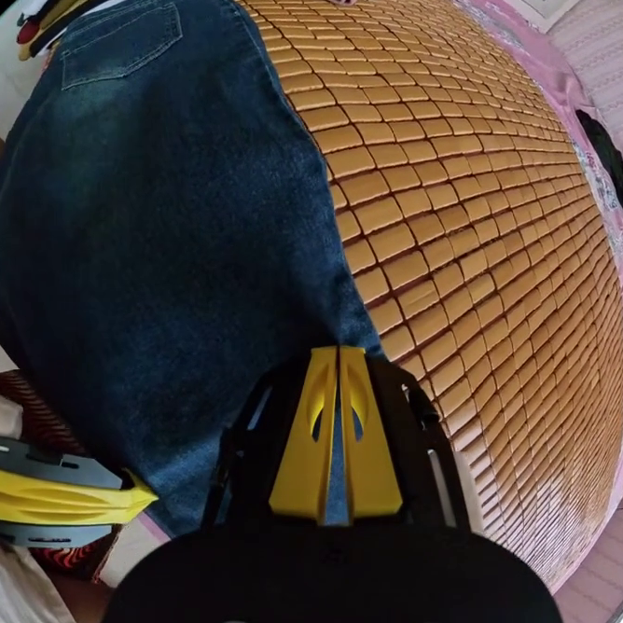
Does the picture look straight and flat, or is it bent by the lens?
Bent, with strong wide-angle distortion.
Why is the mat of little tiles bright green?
It isn't green; it's tan-brown.
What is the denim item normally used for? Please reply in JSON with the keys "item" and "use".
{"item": "jeans", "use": "worn as clothing on the legs"}
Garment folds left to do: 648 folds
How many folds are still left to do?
648 folds
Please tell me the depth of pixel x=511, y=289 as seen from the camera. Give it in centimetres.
24.8
